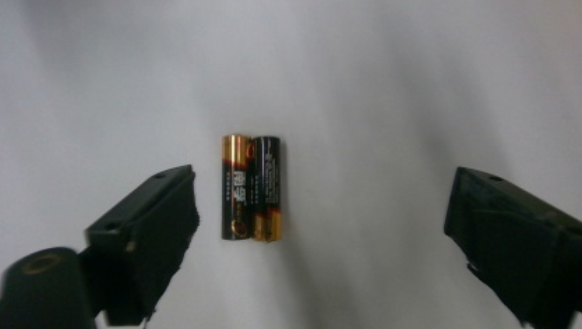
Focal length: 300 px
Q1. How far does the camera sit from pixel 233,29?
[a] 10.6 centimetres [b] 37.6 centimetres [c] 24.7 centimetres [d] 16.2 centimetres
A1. [d] 16.2 centimetres

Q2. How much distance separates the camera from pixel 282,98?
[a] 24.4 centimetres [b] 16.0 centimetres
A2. [b] 16.0 centimetres

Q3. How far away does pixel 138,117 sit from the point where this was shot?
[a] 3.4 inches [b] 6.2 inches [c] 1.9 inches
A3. [b] 6.2 inches

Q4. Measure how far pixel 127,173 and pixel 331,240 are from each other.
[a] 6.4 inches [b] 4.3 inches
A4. [b] 4.3 inches

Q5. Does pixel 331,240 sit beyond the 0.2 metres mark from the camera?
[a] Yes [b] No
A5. [b] No

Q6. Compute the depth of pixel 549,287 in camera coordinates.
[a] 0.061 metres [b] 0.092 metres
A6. [a] 0.061 metres

